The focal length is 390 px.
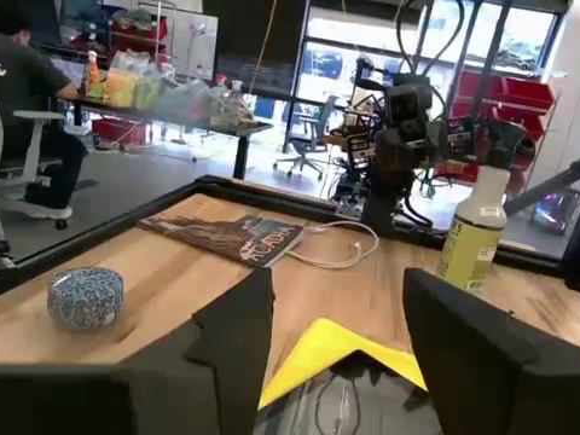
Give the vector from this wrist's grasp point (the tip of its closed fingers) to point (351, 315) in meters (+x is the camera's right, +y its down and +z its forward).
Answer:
(0.058, 0.096, 0.350)

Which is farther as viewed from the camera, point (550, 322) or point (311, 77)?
point (311, 77)

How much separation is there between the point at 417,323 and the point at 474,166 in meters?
0.49

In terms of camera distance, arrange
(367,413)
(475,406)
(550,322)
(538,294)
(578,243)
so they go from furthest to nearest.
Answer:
(578,243) → (538,294) → (550,322) → (367,413) → (475,406)

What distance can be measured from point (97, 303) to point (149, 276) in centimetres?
12.2

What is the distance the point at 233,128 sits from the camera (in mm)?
2552

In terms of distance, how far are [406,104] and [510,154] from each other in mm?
165

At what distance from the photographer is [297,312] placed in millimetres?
448

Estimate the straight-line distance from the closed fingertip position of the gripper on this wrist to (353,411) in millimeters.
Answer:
256

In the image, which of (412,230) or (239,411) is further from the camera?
(412,230)

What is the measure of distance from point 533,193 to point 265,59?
302.9cm

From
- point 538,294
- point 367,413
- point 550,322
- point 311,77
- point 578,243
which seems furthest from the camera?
point 311,77

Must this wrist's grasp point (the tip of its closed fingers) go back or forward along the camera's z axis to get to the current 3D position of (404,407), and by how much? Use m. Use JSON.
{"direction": "forward", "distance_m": 0.221}

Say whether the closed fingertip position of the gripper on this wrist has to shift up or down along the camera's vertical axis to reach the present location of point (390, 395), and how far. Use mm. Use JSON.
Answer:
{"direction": "down", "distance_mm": 139}

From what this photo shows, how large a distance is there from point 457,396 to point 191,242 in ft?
1.72

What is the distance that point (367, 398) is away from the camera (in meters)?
0.34

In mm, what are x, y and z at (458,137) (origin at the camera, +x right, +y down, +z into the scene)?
(237, -113, 540)

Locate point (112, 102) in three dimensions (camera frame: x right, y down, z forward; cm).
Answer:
(-119.2, -77.8, 268.6)

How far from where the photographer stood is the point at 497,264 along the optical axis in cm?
69.0

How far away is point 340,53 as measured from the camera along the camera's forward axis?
3175 mm

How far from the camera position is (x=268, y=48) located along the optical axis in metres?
3.31

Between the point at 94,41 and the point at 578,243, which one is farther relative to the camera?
the point at 94,41

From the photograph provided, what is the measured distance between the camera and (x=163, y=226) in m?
0.60

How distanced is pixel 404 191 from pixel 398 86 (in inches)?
8.72

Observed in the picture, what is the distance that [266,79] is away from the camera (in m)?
3.35

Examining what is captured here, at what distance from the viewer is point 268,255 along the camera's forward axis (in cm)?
56.3

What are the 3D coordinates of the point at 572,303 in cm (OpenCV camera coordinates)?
(43.6, 13.3, 58.0)
